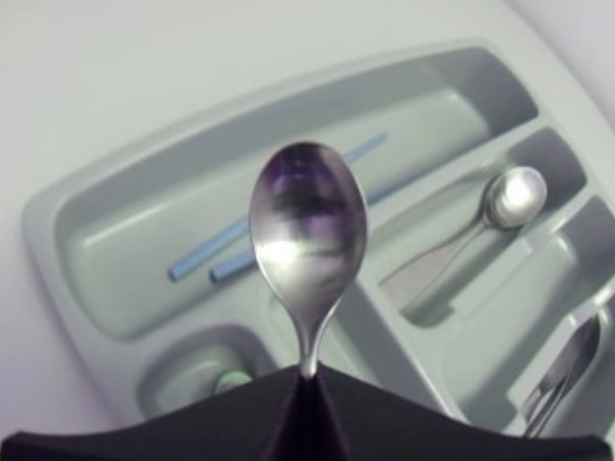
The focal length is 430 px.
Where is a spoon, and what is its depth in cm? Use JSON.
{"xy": [306, 243], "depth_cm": 10.1}
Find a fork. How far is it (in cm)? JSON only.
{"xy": [564, 363], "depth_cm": 27.6}
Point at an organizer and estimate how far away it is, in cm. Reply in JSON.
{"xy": [112, 226], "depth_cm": 20.3}
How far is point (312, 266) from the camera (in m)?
0.10
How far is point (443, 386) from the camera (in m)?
0.19
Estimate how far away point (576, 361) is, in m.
0.28
